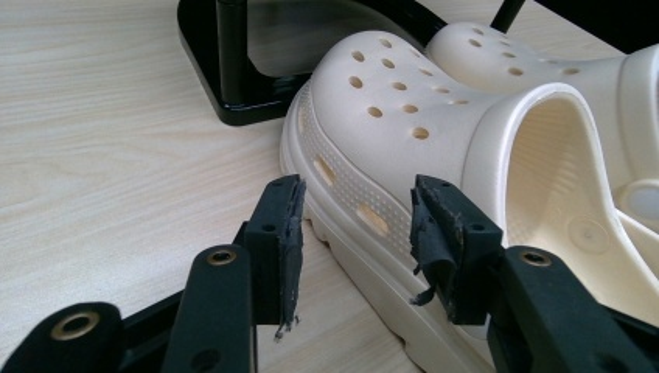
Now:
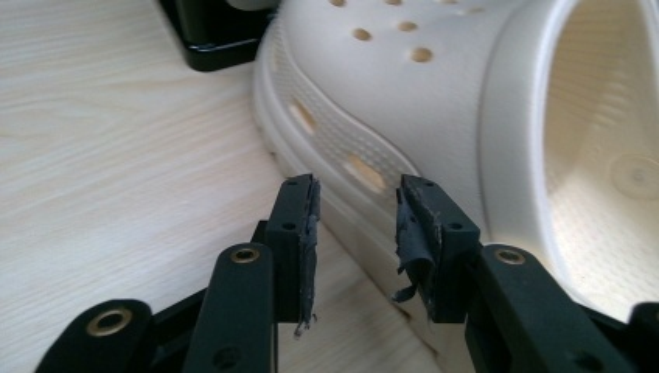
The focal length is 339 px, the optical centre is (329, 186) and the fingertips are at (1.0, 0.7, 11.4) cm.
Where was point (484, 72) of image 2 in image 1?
[465, 151]
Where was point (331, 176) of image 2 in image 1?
[345, 220]
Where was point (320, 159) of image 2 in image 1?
[337, 205]
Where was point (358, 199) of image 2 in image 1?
[366, 240]
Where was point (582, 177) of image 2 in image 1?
[546, 233]
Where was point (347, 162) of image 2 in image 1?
[359, 210]
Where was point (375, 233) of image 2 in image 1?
[381, 271]
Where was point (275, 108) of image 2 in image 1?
[301, 161]
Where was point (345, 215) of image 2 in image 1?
[355, 253]
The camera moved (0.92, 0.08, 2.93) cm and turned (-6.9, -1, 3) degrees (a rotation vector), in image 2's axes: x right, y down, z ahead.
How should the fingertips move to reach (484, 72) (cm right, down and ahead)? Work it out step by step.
In image 1: (465, 151)
Lens distortion: small
Corrected for the turn = (465, 151) rotated by (6.9, 1, -3) degrees = (472, 101)
Parallax in y = 101 − 72 = 29 px
Pixels from centre = 101 − 186 = -85 px
Depth = (focal length × move down − pixels from centre × move ahead) ÷ parallax = (339 × 0.08 − (-85) × 2.93) ÷ 29 = (27.12 − (-249.05)) ÷ 29 = 276.17 ÷ 29 = 9.5 cm
Right of the camera = (x − centre x) × depth ÷ focal length = (484 − 329) × 9.5 ÷ 339 = 4.3 cm
Down from the camera = (y − centre y) × depth ÷ focal length = (72 − 186) × 9.5 ÷ 339 = -3.2 cm
From the fingertips = (right, down, depth) − fingertips = (4.3, -3.2, 9.5) − (1.0, 0.7, 11.4) = (3.3, -3.9, -1.9) cm
Between the fingers? no
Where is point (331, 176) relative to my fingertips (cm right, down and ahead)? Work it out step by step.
In image 1: (345, 220)
Lens distortion: small
Corrected for the turn = (345, 220) rotated by (6.9, 1, -3) degrees = (352, 178)
Parallax in x = 352 − 331 = 21 px
Pixels from centre = 352 − 329 = 23 px
Depth = (focal length × move right − pixels from centre × move ahead) ÷ parallax = (339 × 0.92 − 23 × 2.93) ÷ 21 = (311.88 − 67.39) ÷ 21 = 244.49 ÷ 21 = 11.6 cm
Right of the camera = (x − centre x) × depth ÷ focal length = (331 − 329) × 11.6 ÷ 339 = 0.1 cm
Down from the camera = (y − centre y) × depth ÷ focal length = (176 − 186) × 11.6 ÷ 339 = -0.3 cm
From the fingertips = (right, down, depth) − fingertips = (0.1, -0.3, 11.6) − (1.0, 0.7, 11.4) = (-0.9, -1.0, 0.2) cm
Between the fingers? maybe
